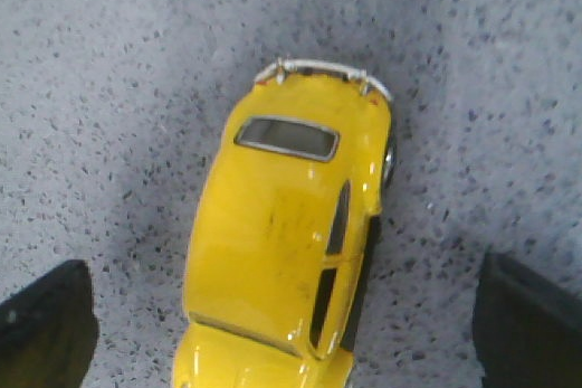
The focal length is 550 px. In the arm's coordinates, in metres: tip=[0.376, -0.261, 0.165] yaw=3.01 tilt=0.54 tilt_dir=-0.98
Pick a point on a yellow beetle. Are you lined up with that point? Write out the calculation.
Yellow beetle: at (303, 167)
Where the gripper would land: (295, 312)
Error right in the image ≈ 0.000 m
Error up in the image ≈ 0.034 m
Image right, in the arm's axes = (cos(yaw), sin(yaw)) = (cos(3.01), sin(3.01)) = (-0.991, 0.131)
Image up, in the arm's axes = (-sin(yaw), cos(yaw)) = (-0.131, -0.991)
Move = error right · image right + error up · image up = 0.000 · (-0.991, 0.131) + 0.034 · (-0.131, -0.991) = (-0.004, -0.034) m
New position = tip + move = (0.376, -0.261) + (-0.004, -0.034) = (0.372, -0.295) m
Length of the move = √((-0.004)² + (-0.034)²) = 0.034 m
Lined up (within 0.02 m)? 0.034 ≥ 0.02, so no
